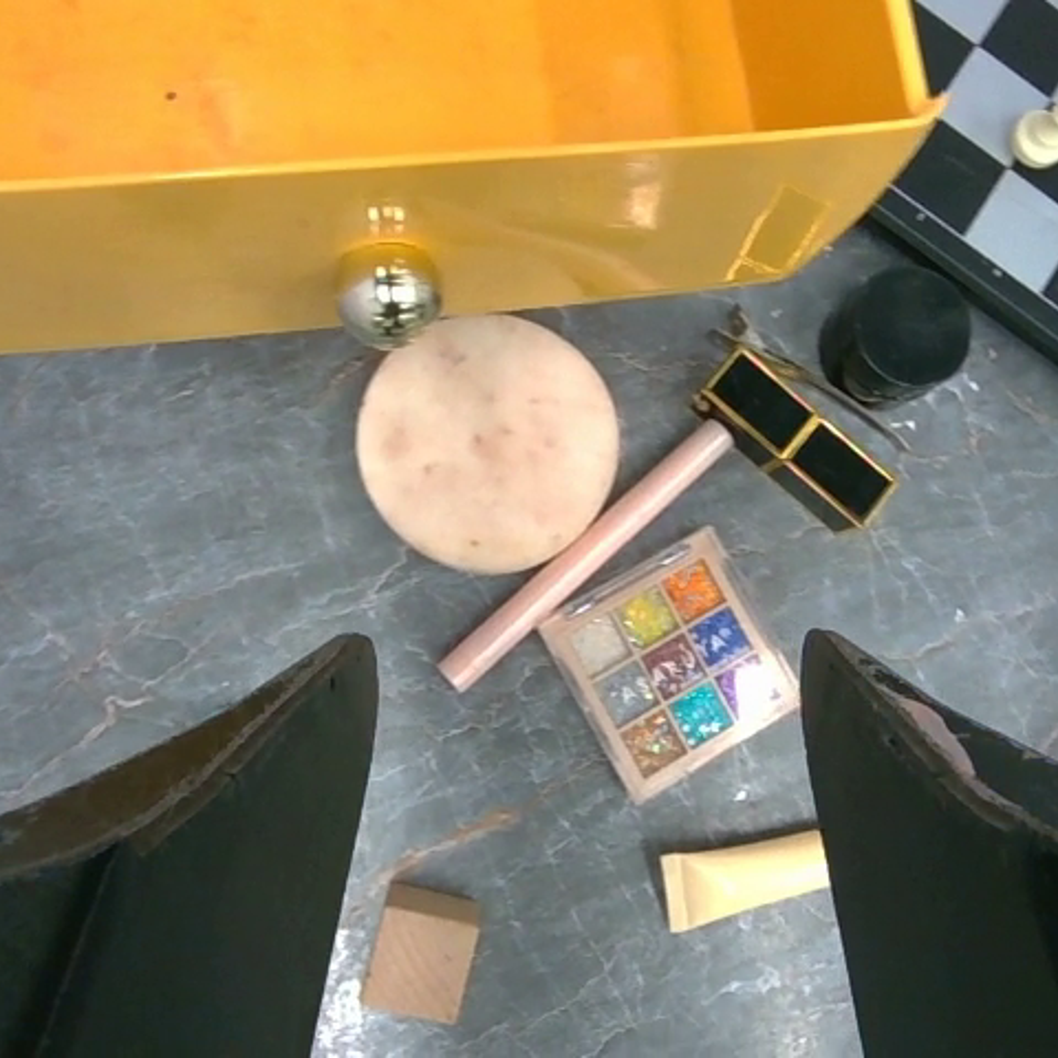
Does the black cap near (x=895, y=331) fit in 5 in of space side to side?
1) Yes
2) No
1) Yes
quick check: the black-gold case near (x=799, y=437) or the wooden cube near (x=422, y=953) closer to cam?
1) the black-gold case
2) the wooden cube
2) the wooden cube
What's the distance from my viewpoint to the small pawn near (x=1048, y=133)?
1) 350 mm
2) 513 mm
1) 350 mm
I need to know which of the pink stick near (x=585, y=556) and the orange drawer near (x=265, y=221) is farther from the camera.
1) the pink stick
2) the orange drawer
1) the pink stick
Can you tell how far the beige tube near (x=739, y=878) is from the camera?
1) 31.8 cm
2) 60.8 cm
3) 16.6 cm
1) 31.8 cm
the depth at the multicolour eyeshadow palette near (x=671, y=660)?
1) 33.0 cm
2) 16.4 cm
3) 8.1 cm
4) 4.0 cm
1) 33.0 cm
